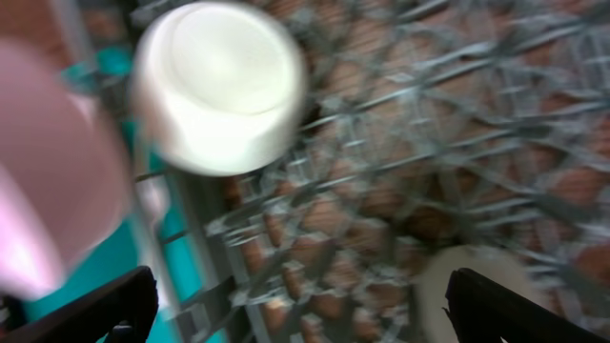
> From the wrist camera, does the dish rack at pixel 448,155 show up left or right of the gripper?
right
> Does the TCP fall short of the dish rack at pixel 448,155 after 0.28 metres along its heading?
no
